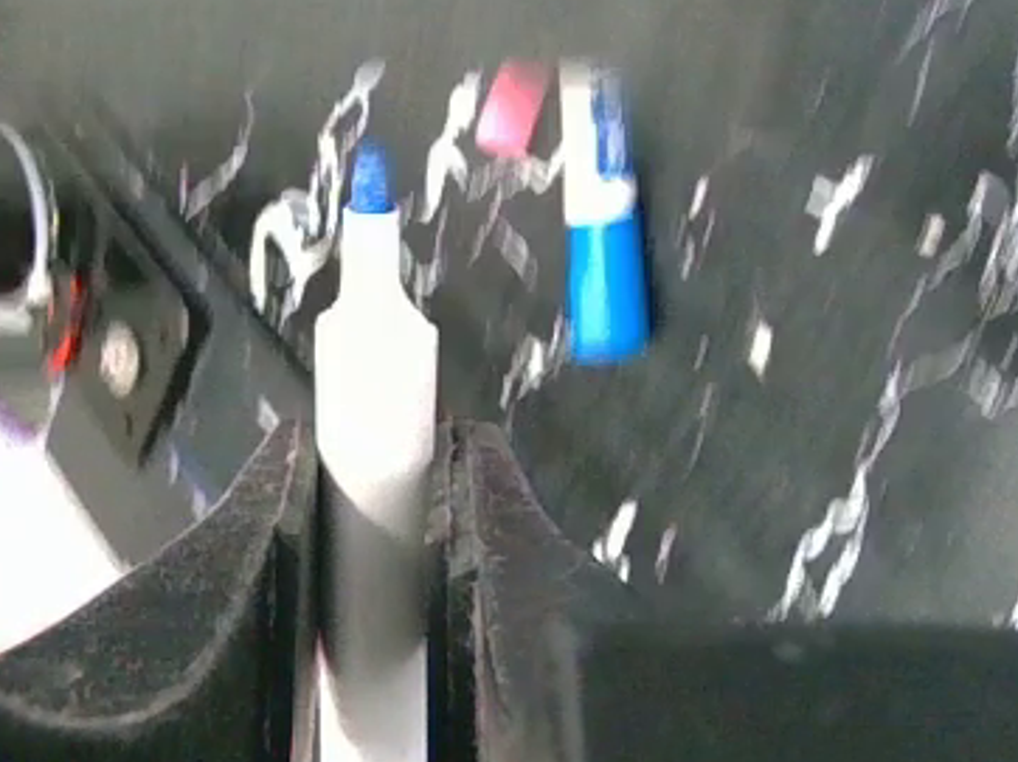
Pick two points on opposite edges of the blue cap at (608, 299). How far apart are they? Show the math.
True span ≈ 3.0 cm
Edge pixels: (608, 223), (608, 364)
Span in pixels = 364 − 223 = 141 px
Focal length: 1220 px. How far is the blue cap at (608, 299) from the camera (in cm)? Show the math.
Depth = focal length × true span ÷ span in pixels = 1220 × 3.0 ÷ 141 = 26.0 cm
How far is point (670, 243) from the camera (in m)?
0.265
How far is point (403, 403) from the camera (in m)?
0.131
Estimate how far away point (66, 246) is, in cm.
43.3
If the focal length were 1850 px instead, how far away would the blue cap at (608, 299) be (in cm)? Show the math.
Depth = focal length × true span ÷ span in pixels = 1850 × 3.0 ÷ 141 = 39.4 cm
